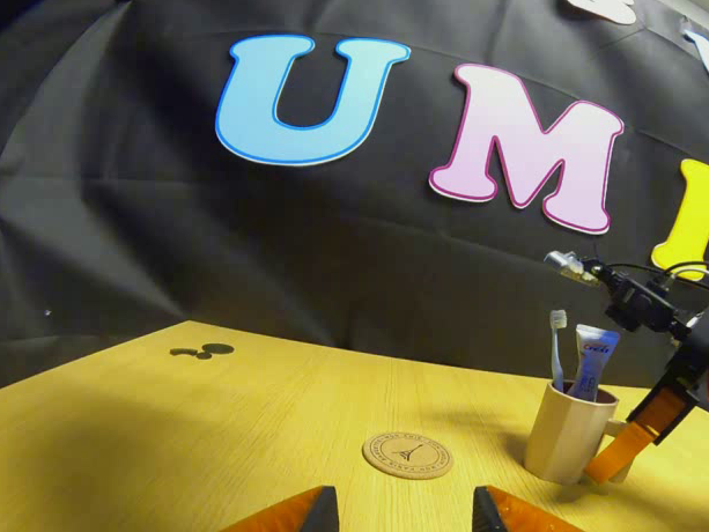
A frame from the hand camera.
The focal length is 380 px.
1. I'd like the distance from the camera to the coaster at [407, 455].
31.9 centimeters
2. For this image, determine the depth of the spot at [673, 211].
55.7 centimeters
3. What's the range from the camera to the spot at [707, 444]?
32.3 centimeters
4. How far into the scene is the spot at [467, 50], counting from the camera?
57.0 centimeters
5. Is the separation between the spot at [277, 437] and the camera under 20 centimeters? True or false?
False
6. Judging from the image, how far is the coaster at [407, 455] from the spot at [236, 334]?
46.5 centimeters
